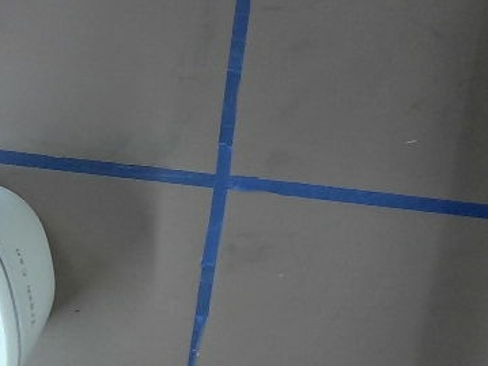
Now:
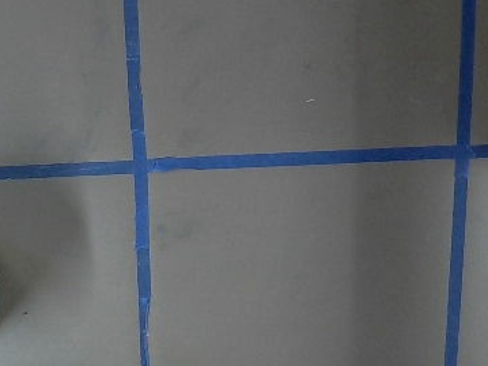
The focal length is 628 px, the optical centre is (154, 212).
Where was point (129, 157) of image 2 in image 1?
[212, 170]
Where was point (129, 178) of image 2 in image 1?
[208, 192]
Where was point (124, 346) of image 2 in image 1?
[172, 361]
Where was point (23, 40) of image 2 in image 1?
[125, 34]
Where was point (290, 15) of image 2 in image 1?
[405, 51]
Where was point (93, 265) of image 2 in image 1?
[154, 274]
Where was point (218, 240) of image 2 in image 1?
[288, 269]
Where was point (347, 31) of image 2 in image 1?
[462, 77]
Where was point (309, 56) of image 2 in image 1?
[417, 96]
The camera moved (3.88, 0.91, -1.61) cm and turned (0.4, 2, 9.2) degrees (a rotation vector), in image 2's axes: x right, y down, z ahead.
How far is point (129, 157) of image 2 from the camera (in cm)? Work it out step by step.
In image 1: (212, 170)
Lens distortion: small
Without the rotation = (212, 170) rotated by (-0.4, -2, -9.2) degrees = (183, 168)
Parallax in x = 183 − 129 = 54 px
Pixels from centre = 183 − 154 = 29 px
Depth = (focal length × move right − pixels from centre × move ahead) / parallax = (628 × 3.88 − 29 × (-1.61)) / 54 = (2436.64 − (-46.69)) / 54 = 2483.33 / 54 = 46.0 cm
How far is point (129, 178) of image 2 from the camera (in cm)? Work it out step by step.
In image 1: (208, 192)
Lens distortion: small
Without the rotation = (208, 192) rotated by (-0.4, -2, -9.2) degrees = (183, 190)
Parallax in x = 183 − 129 = 54 px
Pixels from centre = 183 − 154 = 29 px
Depth = (focal length × move right − pixels from centre × move ahead) / parallax = (628 × 3.88 − 29 × (-1.61)) / 54 = (2436.64 − (-46.69)) / 54 = 2483.33 / 54 = 46.0 cm
